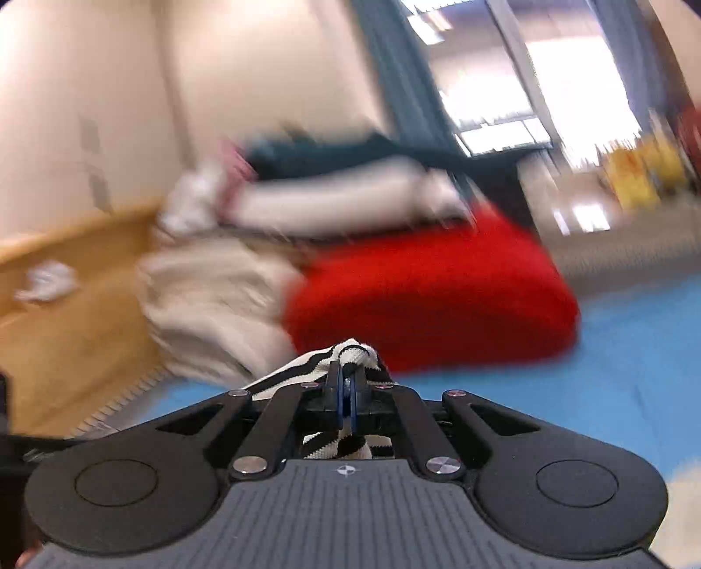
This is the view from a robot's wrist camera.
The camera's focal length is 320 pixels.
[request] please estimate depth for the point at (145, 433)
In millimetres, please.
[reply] 60 mm.
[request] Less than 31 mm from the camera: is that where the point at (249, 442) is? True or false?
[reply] False.
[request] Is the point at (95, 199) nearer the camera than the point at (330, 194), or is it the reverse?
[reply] The point at (330, 194).
